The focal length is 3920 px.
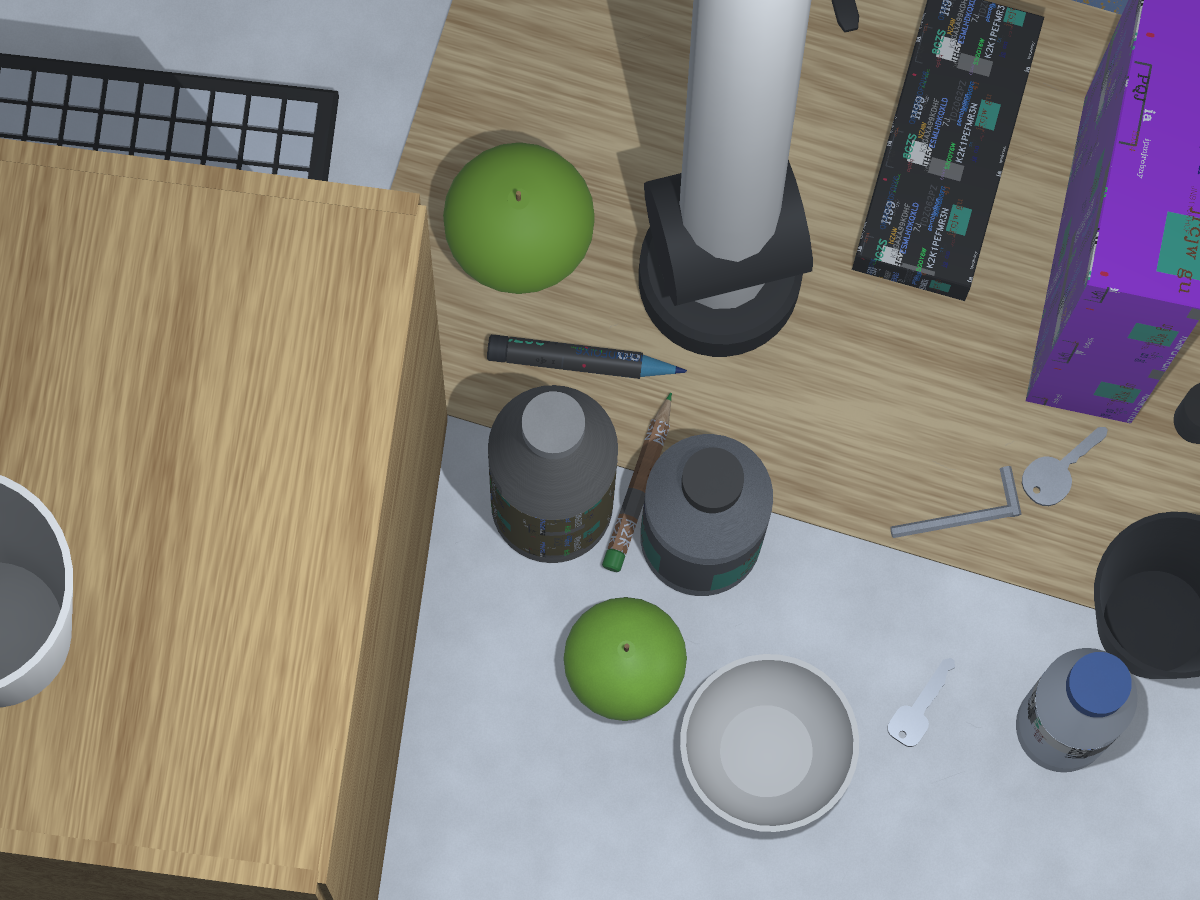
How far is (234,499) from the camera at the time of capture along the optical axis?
5.335 feet

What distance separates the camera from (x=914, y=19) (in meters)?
2.098

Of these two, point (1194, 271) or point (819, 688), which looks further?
point (819, 688)

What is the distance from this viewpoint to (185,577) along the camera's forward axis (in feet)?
5.310

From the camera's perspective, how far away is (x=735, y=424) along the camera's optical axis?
6.720 ft

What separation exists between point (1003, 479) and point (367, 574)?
1.709 feet

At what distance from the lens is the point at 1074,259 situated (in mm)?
1927

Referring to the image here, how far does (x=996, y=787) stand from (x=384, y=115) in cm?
47.9

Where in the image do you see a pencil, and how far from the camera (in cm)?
(637, 489), 203.0 cm

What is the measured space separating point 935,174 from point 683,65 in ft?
0.492

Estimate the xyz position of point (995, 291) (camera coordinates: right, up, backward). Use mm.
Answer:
(208, 83, -2066)

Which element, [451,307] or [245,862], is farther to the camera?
[451,307]

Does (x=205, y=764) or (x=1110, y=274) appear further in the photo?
(x=1110, y=274)

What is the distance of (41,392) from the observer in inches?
64.36

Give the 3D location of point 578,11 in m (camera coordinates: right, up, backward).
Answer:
(-0.011, 0.234, -2.096)

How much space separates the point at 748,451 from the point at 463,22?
1.026 feet

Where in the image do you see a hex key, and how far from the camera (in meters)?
[968,516], 2.034 meters

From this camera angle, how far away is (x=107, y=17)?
209.4 cm

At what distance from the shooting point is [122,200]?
165.3 cm
